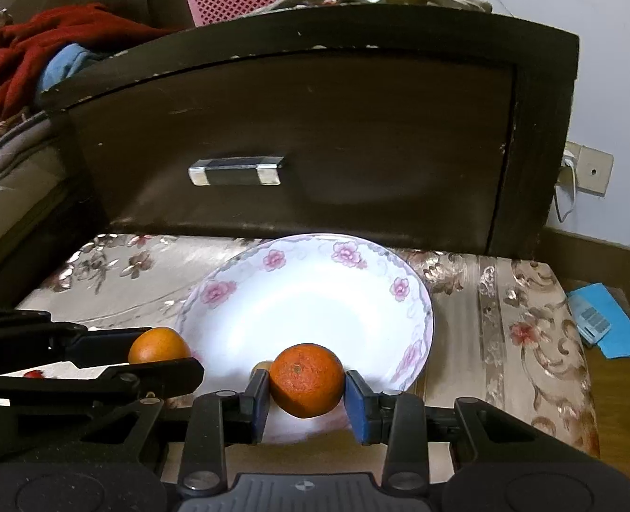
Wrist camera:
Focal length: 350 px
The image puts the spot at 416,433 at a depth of 70 mm.
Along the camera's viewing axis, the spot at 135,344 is 158 mm out.
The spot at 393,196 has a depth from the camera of 285 mm.
